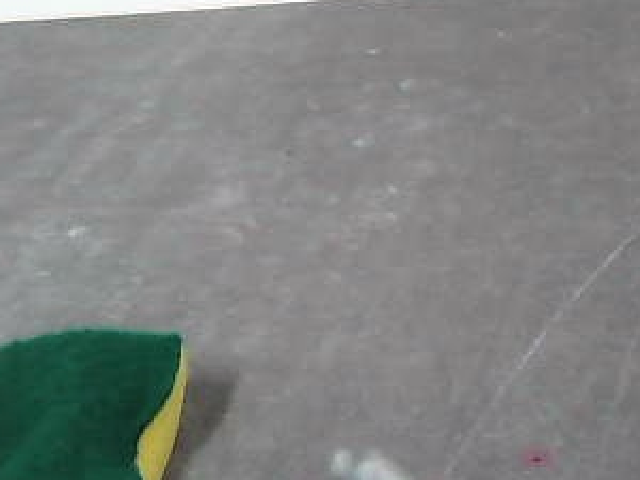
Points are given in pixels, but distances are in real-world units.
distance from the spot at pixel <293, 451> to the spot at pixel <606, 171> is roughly 23.1 cm
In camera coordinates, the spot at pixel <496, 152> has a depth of 50.0 cm.
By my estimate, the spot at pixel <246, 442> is 32.7 cm from the camera.
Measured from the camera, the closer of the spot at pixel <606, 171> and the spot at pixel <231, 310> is the spot at pixel <231, 310>.
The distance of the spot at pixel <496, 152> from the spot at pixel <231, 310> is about 17.8 cm.
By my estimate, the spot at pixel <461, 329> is 36.7 cm from the camera.
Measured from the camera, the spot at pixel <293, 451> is 32.0 cm away.
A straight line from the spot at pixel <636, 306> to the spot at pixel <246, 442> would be 15.8 cm long.
